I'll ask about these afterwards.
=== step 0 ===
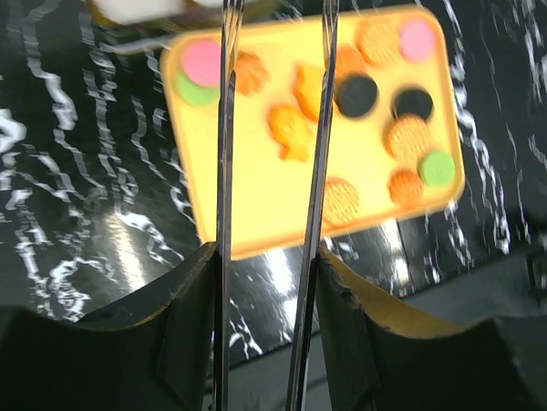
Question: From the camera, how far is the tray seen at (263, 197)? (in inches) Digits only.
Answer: 14.5

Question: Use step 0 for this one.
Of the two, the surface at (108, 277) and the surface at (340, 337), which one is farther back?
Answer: surface at (108, 277)

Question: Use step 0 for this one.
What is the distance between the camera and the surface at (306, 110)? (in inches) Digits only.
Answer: 14.3

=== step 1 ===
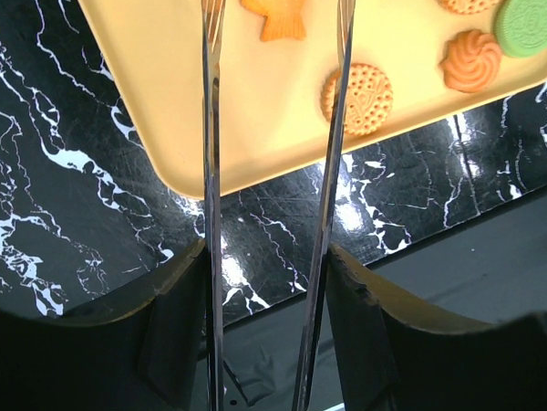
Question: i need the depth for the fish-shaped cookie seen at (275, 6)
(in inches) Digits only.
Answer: 8.7

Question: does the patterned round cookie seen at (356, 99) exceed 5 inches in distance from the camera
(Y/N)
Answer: Y

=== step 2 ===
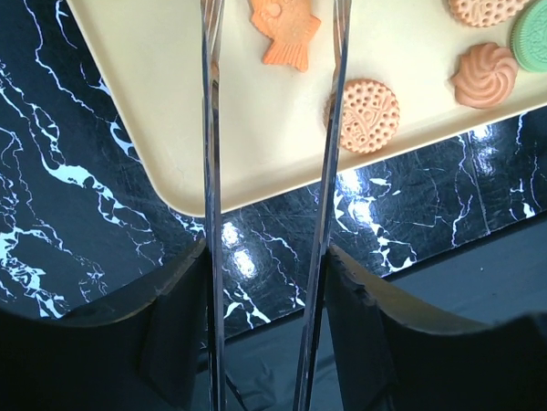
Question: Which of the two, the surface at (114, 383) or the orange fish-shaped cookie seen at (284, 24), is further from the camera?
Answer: orange fish-shaped cookie seen at (284, 24)

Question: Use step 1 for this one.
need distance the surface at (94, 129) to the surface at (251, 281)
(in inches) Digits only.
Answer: 6.5

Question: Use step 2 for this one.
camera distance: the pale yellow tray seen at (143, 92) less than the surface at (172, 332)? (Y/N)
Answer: N

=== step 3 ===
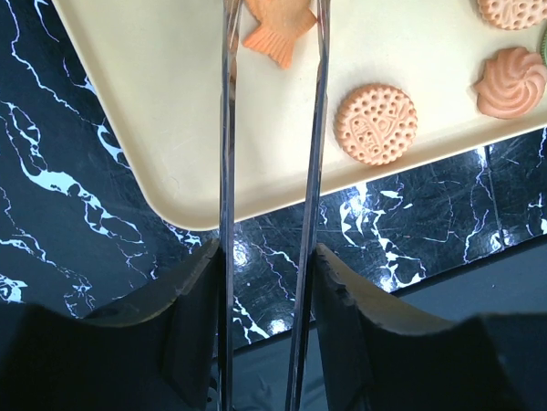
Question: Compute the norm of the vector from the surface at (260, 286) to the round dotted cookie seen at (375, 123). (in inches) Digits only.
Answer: 5.5

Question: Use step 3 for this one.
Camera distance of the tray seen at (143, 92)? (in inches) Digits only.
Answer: 8.2

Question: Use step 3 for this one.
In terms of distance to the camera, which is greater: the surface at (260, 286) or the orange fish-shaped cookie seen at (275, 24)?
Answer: surface at (260, 286)

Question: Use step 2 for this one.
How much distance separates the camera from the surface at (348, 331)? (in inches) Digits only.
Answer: 4.1

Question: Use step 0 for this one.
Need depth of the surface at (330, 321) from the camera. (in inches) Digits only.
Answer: 4.4

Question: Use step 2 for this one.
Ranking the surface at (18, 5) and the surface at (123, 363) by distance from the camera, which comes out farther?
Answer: surface at (18, 5)

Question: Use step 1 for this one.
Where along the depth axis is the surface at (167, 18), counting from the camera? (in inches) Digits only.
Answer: 8.9

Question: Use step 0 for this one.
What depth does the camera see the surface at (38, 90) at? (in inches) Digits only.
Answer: 12.5

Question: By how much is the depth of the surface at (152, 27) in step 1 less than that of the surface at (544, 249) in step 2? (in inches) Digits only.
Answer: 2.3

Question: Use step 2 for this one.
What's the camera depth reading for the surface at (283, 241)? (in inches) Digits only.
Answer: 10.8

